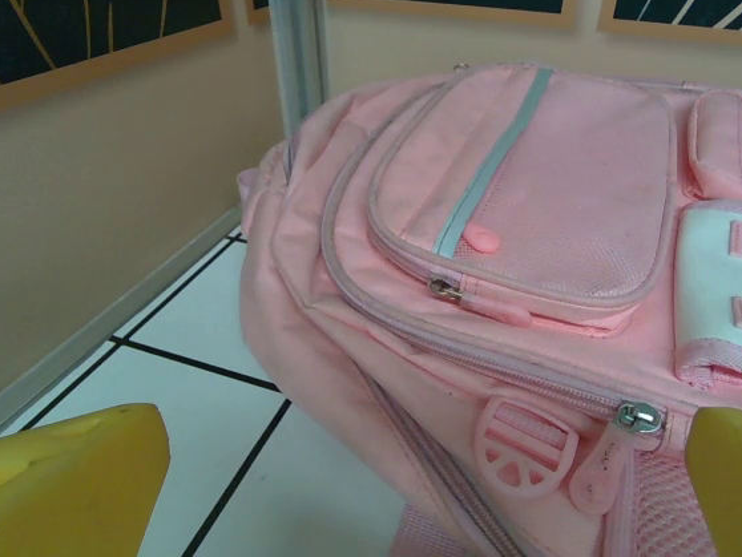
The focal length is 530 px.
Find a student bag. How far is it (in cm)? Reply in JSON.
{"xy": [527, 212], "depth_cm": 25.7}
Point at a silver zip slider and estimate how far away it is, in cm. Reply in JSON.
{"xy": [640, 418], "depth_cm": 18.1}
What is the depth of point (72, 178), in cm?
30.4
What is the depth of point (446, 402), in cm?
21.3
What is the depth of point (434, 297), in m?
0.232
